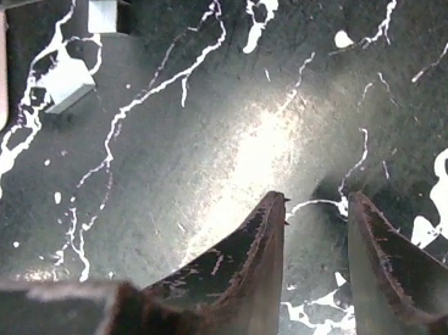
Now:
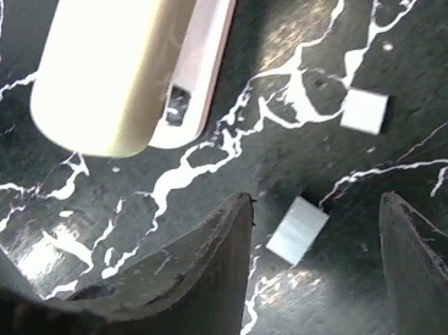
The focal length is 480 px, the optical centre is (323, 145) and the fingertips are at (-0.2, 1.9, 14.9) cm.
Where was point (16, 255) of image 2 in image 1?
out of view
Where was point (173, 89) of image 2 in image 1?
out of view
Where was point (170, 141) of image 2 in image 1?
out of view
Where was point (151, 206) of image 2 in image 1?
out of view
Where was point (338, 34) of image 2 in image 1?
[81, 5]
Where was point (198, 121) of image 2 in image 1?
out of view
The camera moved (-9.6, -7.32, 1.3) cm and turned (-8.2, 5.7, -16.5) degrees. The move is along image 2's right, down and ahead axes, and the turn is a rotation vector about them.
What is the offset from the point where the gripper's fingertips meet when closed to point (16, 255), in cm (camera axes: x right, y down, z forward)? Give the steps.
In image 1: out of view, so can't triangulate
Depth ≈ 18.5 cm
Right of the camera ≈ -12.0 cm
Down from the camera ≈ 4.3 cm
From the fingertips = (right, down, depth) - fingertips = (-12.0, 4.3, 18.5) - (-0.2, 1.9, 14.9) = (-11.8, 2.4, 3.6) cm
Between the fingers? no
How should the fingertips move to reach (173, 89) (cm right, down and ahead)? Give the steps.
In image 1: out of view, so can't triangulate
Depth ≈ 15.6 cm
Right of the camera = (x - centre x) × depth / focal length = (173 - 323) × 15.6 / 480 = -4.9 cm
Down from the camera = (y - centre y) × depth / focal length = (89 - 145) × 15.6 / 480 = -1.8 cm
From the fingertips = (right, down, depth) - fingertips = (-4.9, -1.8, 15.6) - (-0.2, 1.9, 14.9) = (-4.7, -3.7, 0.7) cm
Between the fingers? no
